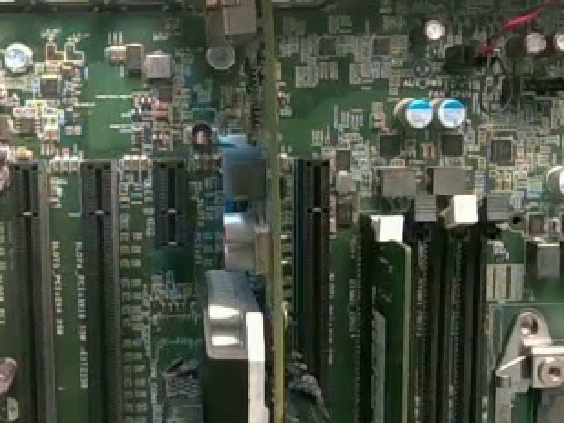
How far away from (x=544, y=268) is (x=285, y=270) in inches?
3.03

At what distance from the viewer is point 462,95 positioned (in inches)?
8.52

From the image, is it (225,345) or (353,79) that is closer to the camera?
(225,345)

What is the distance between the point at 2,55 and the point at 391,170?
117 mm

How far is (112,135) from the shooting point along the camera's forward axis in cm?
20.4

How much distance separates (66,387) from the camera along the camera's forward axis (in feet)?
0.695

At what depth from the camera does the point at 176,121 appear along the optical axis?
206 millimetres

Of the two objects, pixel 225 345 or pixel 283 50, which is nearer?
pixel 225 345

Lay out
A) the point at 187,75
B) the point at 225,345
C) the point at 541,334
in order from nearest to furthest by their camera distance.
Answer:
the point at 225,345, the point at 187,75, the point at 541,334

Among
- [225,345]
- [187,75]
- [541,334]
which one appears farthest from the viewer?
[541,334]

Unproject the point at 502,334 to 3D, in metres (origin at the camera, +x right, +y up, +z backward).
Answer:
(0.066, -0.037, -0.228)

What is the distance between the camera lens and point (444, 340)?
223 millimetres

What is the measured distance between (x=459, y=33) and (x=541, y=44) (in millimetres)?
22

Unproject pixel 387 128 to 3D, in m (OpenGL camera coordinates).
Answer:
(0.031, 0.025, -0.215)

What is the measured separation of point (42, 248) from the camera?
204 millimetres

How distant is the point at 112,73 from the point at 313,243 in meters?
0.076

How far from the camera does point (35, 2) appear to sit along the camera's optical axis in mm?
190

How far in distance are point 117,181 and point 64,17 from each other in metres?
0.050

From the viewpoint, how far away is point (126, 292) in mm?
212

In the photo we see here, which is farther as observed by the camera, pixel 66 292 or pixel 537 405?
pixel 537 405

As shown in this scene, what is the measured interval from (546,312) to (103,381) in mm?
136

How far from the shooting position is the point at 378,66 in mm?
212

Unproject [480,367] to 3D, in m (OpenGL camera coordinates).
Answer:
(0.059, -0.047, -0.226)
